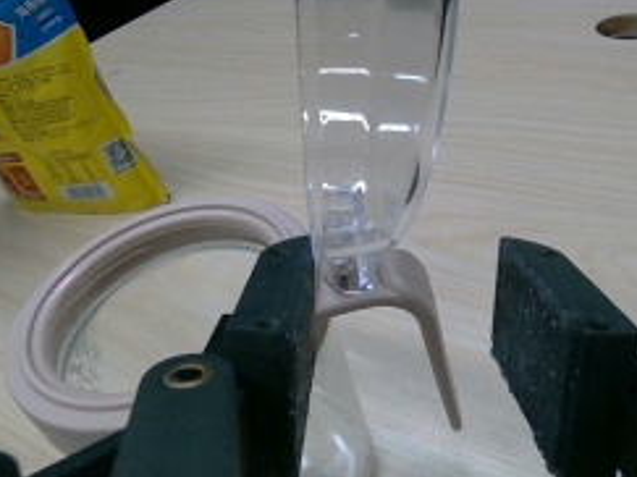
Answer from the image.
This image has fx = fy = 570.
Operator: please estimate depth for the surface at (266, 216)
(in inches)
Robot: Roughly 6 inches from the viewpoint.
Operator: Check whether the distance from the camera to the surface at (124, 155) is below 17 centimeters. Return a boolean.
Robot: false
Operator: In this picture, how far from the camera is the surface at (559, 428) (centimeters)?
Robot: The depth is 8 centimeters.
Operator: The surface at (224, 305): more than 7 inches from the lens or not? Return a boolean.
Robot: true
